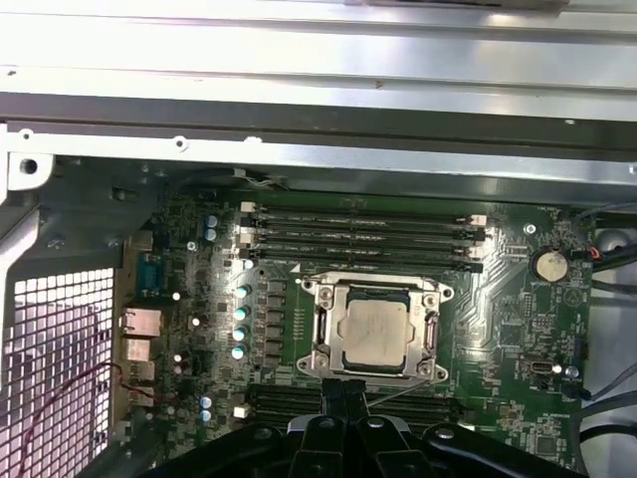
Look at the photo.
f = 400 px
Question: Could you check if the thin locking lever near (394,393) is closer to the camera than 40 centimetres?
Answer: yep

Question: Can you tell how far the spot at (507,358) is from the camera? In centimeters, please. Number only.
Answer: 26.6

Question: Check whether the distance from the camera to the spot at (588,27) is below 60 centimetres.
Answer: yep

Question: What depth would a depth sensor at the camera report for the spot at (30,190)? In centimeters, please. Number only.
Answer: 12.9

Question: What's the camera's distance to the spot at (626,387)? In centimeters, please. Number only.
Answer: 27.4

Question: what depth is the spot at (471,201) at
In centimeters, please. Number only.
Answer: 26.3

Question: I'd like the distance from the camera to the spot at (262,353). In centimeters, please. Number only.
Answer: 27.2

